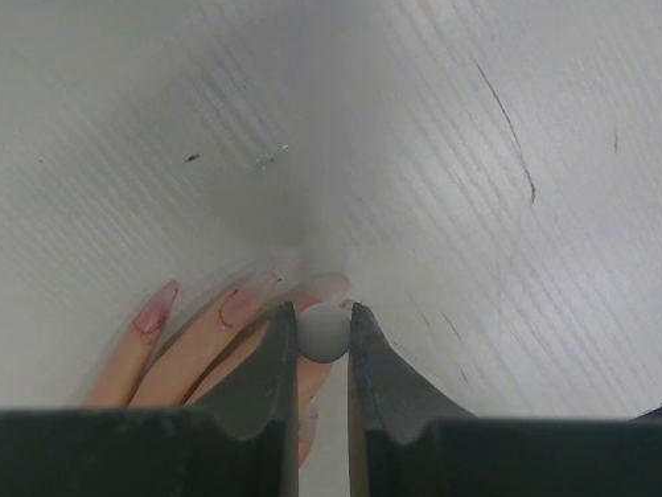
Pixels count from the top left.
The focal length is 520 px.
Prompt: how far apart the surface at (27, 278) and the surface at (542, 276)
1. 17.8 centimeters
2. 25.3 centimeters
Response: 1.

Prompt: What's the camera's distance to the surface at (542, 276)?
1. 8.2 centimeters
2. 17.5 centimeters
Response: 2.

Prompt: How distant is the surface at (617, 107) from the surface at (13, 238)?
1. 19.6 centimeters
2. 10.5 centimeters
Response: 1.

Prompt: What's the length of the vector from the surface at (337, 83) to the surface at (190, 153)?
1. 4.9 centimeters
2. 10.7 centimeters
Response: 1.

